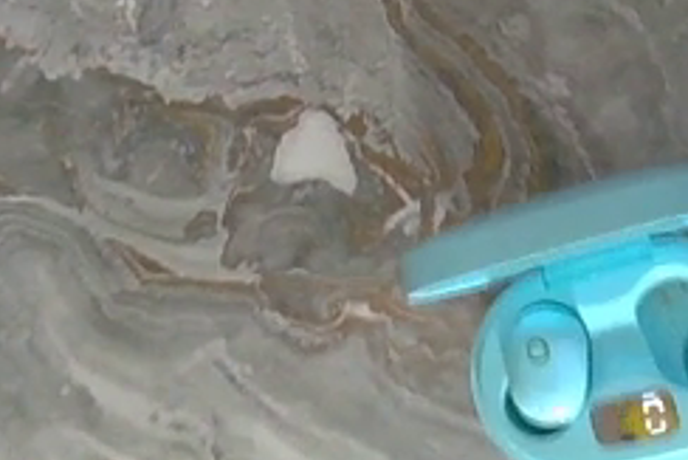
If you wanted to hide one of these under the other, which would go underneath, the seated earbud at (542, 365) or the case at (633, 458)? the seated earbud
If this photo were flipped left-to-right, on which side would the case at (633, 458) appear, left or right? left
